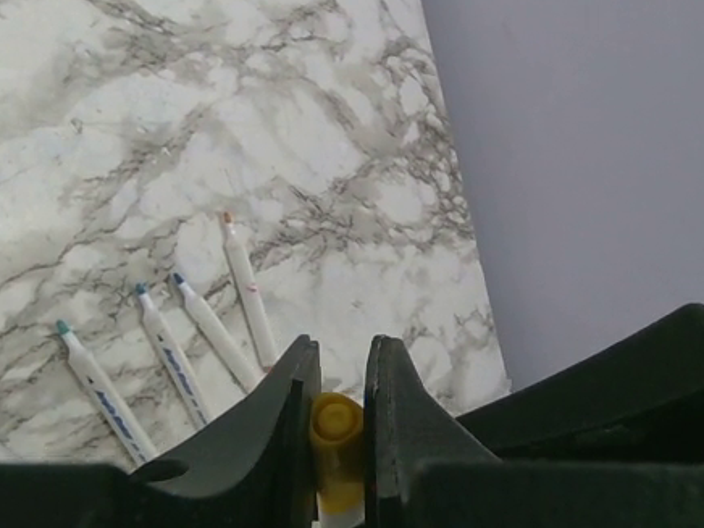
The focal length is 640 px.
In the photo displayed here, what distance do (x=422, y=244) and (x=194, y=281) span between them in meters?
0.287

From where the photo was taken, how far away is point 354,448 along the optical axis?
119 mm

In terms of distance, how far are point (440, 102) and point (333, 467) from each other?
639mm

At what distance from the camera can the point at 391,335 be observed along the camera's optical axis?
1.858ft

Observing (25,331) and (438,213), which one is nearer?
(25,331)

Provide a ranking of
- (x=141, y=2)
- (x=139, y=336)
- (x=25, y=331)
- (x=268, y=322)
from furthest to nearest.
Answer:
(x=268, y=322) → (x=141, y=2) → (x=139, y=336) → (x=25, y=331)

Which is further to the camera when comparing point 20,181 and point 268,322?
point 268,322

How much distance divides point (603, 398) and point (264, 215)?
344 mm

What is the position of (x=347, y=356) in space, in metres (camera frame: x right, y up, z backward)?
(-0.003, -0.074, -0.512)

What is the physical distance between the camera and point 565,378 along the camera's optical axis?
0.153 meters

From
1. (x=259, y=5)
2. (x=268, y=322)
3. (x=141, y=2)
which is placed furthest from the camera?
(x=259, y=5)

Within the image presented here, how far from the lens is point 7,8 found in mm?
330

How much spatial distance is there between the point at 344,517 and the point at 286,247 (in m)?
0.345

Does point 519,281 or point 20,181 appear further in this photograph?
point 519,281

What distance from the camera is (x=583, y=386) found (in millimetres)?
149

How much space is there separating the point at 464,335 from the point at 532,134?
0.781 feet

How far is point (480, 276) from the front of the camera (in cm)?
72.8

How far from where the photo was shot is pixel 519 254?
2.431 feet

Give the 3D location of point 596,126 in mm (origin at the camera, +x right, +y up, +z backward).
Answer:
(262, 147, -667)

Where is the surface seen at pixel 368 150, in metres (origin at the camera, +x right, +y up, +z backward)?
(0.016, 0.103, -0.579)

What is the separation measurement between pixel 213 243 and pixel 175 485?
14.12 inches

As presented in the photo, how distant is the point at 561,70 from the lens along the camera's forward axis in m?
0.676

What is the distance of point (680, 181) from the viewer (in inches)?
24.89
